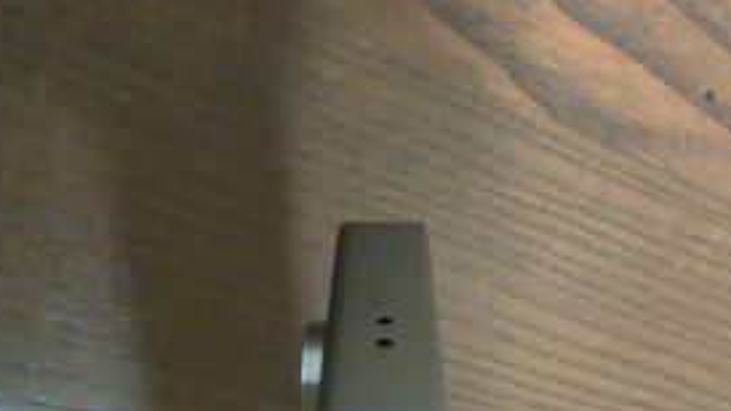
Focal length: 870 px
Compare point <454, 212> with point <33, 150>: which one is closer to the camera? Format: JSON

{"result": "point <33, 150>"}

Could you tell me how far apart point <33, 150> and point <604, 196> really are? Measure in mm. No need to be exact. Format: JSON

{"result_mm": 115}

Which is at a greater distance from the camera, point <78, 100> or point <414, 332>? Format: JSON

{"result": "point <78, 100>"}

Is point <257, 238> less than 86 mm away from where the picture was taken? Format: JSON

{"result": false}

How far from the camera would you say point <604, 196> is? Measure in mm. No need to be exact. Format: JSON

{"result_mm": 188}

